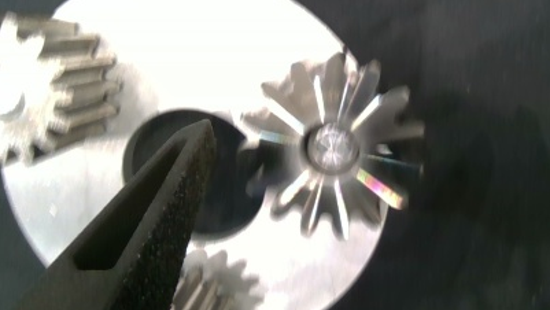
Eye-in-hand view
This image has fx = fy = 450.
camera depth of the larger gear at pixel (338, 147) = 112 mm.
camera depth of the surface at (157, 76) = 152 mm.
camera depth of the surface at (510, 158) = 147 mm.
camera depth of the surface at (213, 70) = 149 mm.
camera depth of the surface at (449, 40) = 140 mm.
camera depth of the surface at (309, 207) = 118 mm.
